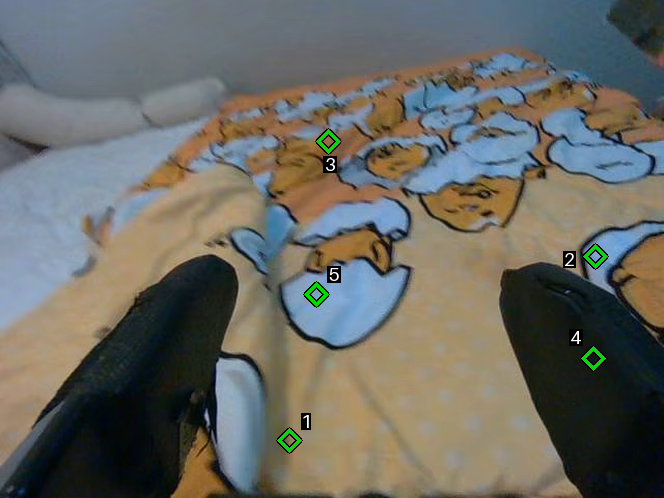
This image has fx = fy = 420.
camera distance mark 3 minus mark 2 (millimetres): 385
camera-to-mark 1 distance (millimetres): 310
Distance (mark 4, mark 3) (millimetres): 728
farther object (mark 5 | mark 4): mark 5
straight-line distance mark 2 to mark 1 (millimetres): 304
